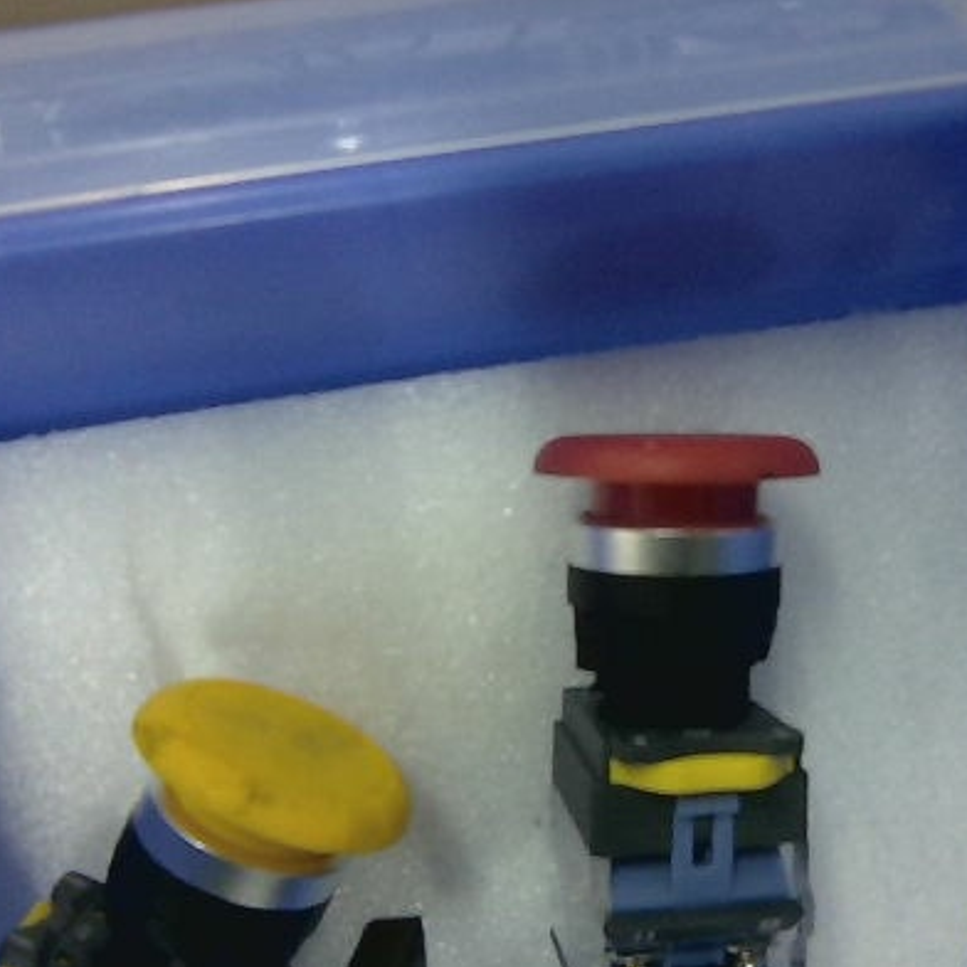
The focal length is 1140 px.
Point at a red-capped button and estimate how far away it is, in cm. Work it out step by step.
Pixel: (657, 479)
Edge pixels: (677, 435), (677, 526)
Size in the image = 526 - 435 = 91 px
Physical size: about 1.2 cm
Distance from the camera = focal length * physical size / size in the image = 1140 * 1.2 / 91 = 15.0 cm
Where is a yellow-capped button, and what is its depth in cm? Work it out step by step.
Pixel: (279, 783)
Edge pixels: (133, 734), (404, 825)
Size in the image = sqrt((404 - 133)^2 + (825 - 734)^2) = 286 px
Physical size: about 3.8 cm
Distance from the camera = focal length * physical size / size in the image = 1140 * 3.8 / 286 = 15.1 cm
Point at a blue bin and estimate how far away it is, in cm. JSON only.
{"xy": [492, 166], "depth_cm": 13.4}
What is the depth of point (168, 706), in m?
0.153
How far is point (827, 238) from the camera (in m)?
0.162
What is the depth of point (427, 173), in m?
0.134
